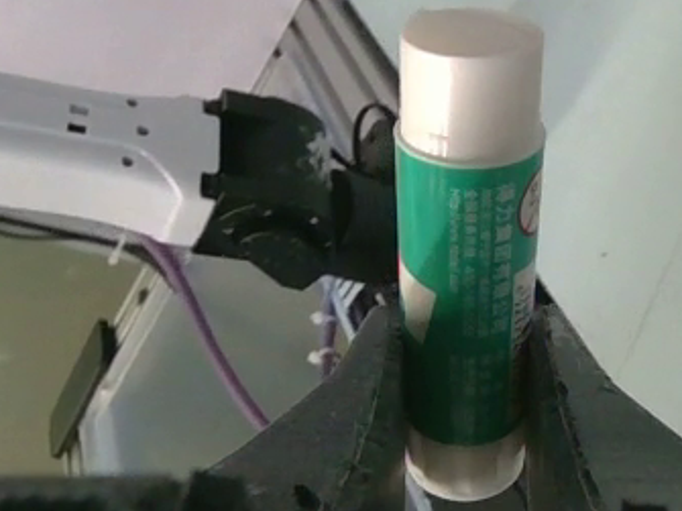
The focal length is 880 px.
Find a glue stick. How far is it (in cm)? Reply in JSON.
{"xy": [469, 139], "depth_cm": 10.5}
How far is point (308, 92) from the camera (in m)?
0.71
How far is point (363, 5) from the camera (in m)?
0.68
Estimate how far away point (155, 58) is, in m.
0.74
